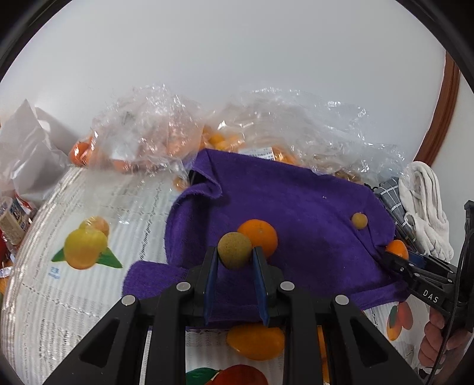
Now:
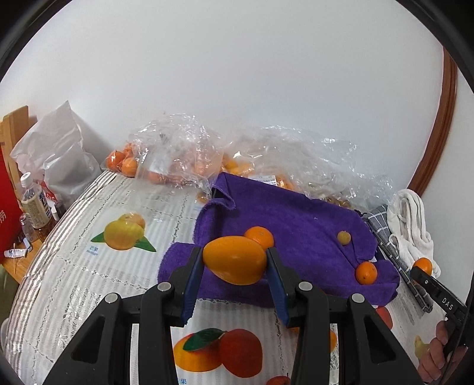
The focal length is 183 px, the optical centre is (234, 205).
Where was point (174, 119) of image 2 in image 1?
[140, 92]
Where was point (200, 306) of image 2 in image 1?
[186, 341]
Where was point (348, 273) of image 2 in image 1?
[368, 266]
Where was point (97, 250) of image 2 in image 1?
[59, 271]
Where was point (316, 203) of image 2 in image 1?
[324, 179]
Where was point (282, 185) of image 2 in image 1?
[281, 159]
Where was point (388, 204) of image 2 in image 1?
[400, 178]
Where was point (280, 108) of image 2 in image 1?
[271, 68]
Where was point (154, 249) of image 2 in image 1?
[120, 265]
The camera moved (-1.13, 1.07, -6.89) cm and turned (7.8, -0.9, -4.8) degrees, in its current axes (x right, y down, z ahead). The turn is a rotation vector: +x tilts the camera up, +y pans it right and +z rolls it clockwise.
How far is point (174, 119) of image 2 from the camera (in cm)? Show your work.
Same point in image 1: (140, 92)
Lens distortion: too large to triangulate
Estimated depth: about 30.2 cm
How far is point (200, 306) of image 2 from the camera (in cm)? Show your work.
Same point in image 1: (186, 341)
Lens distortion: too large to triangulate
Estimated depth: about 16.0 cm
